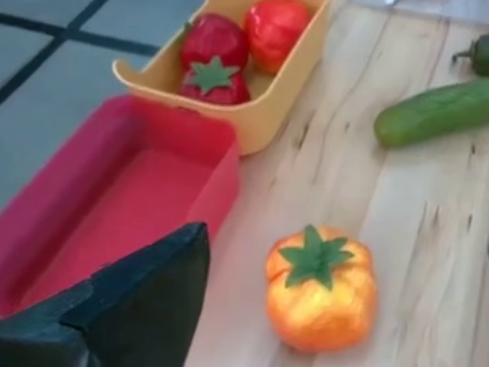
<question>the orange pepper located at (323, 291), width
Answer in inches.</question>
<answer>2.7 inches</answer>
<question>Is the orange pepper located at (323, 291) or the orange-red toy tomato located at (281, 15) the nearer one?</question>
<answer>The orange pepper</answer>
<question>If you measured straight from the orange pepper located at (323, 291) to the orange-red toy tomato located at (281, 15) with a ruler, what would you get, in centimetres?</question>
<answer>28.1 centimetres</answer>
